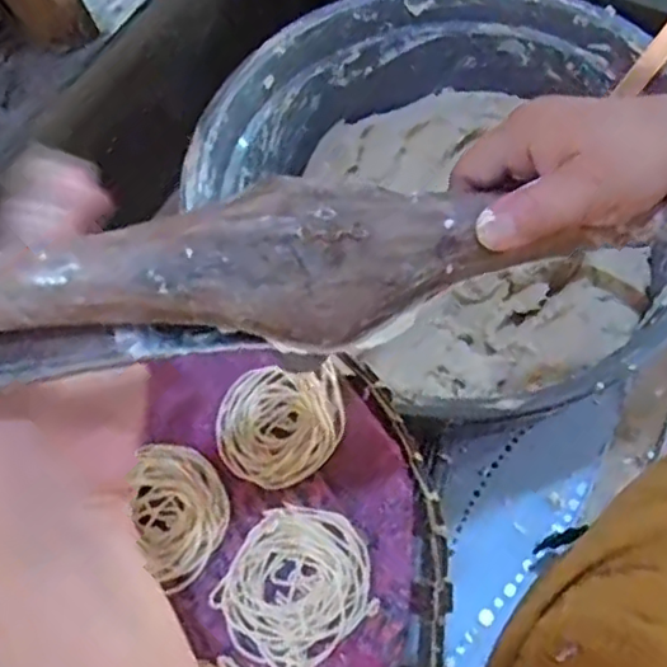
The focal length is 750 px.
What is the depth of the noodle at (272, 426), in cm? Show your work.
Edges: (215, 423), (346, 423)
Actual span: about 7.6 cm
Span in the image = 346 - 215 = 131 px
Depth = focal length * actual span / span in the image = 750 * 7.6 / 131 = 43.5 cm
